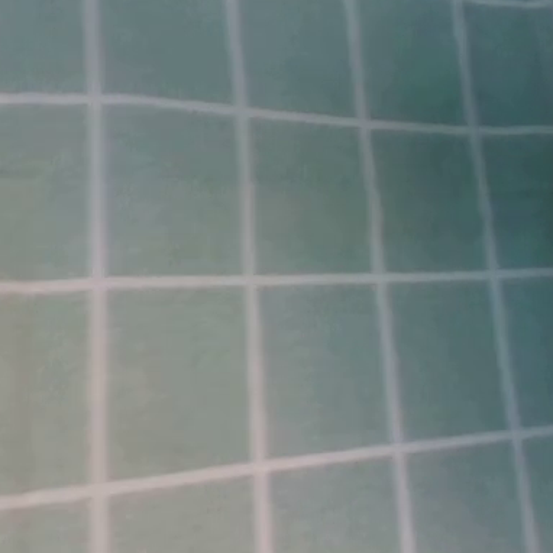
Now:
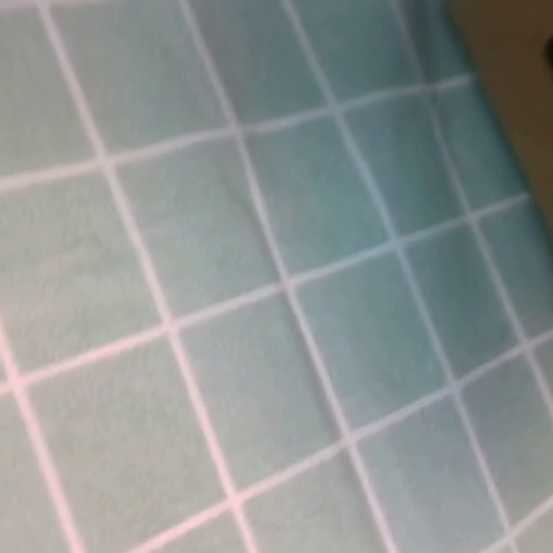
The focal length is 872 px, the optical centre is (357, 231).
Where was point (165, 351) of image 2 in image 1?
[489, 284]
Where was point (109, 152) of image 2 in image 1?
[478, 120]
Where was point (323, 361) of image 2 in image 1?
out of view
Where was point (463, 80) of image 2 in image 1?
out of view
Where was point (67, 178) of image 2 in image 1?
[446, 129]
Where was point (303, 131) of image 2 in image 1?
out of view
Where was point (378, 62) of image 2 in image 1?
out of view
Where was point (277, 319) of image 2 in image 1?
out of view
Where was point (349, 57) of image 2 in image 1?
out of view
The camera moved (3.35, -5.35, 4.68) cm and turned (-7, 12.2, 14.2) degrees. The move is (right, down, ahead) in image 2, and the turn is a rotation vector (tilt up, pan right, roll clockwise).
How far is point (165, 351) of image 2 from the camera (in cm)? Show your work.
Same point in image 1: (489, 284)
Lens distortion: small
Corrected for the turn = (489, 284) rotated by (7, -12.2, -14.2) degrees = (300, 167)
Shift in y = 167 - 351 = -184 px
Pixels from centre = 167 - 231 = -64 px
Depth = (focal length * move down - pixels from centre * move ahead) / shift = (872 * (-5.35) - (-64) * 4.68) / (-184) = (-4665.2 - (-299.52)) / (-184) = -4365.68 / (-184) = 23.7 cm
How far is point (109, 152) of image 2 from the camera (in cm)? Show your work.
Same point in image 1: (478, 120)
Lens distortion: small
Corrected for the turn = (478, 120) rotated by (7, -12.2, -14.2) degrees = (249, 7)
Shift in y = 7 - 152 = -145 px
Pixels from centre = 7 - 231 = -224 px
Depth = (focal length * move down - pixels from centre * move ahead) / shift = (872 * (-5.35) - (-224) * 4.68) / (-145) = (-4665.2 - (-1048.32)) / (-145) = -3616.88 / (-145) = 24.9 cm
